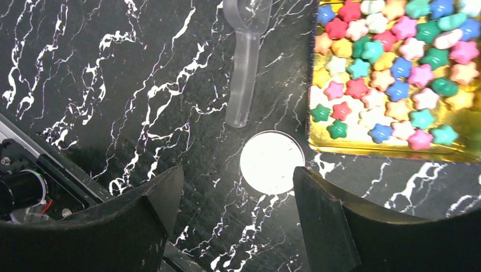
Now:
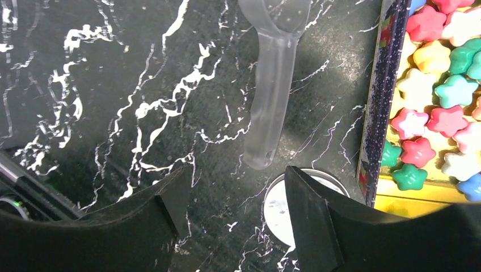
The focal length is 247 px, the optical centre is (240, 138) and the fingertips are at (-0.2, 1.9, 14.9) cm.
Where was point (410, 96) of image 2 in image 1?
[333, 73]
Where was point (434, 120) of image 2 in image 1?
[348, 88]
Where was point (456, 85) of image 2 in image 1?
[357, 64]
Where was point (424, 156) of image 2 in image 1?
[344, 112]
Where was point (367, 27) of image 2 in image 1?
[305, 32]
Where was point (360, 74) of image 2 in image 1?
[303, 61]
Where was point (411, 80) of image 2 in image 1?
[332, 62]
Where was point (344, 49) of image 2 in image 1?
[292, 45]
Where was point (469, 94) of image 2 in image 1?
[365, 69]
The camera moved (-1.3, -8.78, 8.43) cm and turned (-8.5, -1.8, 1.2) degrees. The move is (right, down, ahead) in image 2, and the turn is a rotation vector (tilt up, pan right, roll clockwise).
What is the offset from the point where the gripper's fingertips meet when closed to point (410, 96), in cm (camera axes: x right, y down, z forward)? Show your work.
In image 1: (333, 73)
Lens distortion: small
Corrected for the turn = (333, 73) rotated by (8.5, 1.8, -1.2) degrees = (345, 29)
Shift in y = 29 - 96 = -67 px
Pixels from centre = 29 - 138 = -109 px
Depth = (focal length · move down - pixels from centre · move ahead) / shift = (247 · (-8.78) - (-109) · 8.43) / (-67) = (-2168.66 - (-918.87)) / (-67) = -1249.79 / (-67) = 18.7 cm
Right of the camera ≈ 13.1 cm
Down from the camera ≈ -3.3 cm
From the fingertips = (right, down, depth) - fingertips = (13.1, -3.3, 18.7) - (-0.2, 1.9, 14.9) = (13.3, -5.2, 3.8) cm
Between the fingers? no
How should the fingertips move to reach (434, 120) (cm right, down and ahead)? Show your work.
In image 1: (348, 88)
Lens distortion: small
Corrected for the turn = (348, 88) rotated by (8.5, 1.8, -1.2) degrees = (361, 45)
Shift in y = 45 - 120 = -75 px
Pixels from centre = 45 - 138 = -93 px
Depth = (focal length · move down - pixels from centre · move ahead) / shift = (247 · (-8.78) - (-93) · 8.43) / (-75) = (-2168.66 - (-783.99)) / (-75) = -1384.67 / (-75) = 18.5 cm
Right of the camera ≈ 14.7 cm
Down from the camera ≈ -1.3 cm
From the fingertips = (right, down, depth) - fingertips = (14.7, -1.3, 18.5) - (-0.2, 1.9, 14.9) = (14.9, -3.2, 3.6) cm
Between the fingers? no
